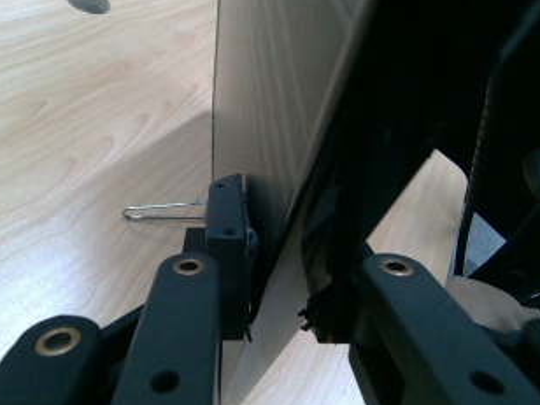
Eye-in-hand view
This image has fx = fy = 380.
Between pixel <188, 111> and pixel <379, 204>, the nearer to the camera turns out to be pixel <379, 204>.
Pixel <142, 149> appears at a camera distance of 13.3in.
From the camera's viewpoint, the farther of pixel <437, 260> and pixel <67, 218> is pixel <437, 260>.
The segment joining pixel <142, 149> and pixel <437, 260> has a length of 13.5in.
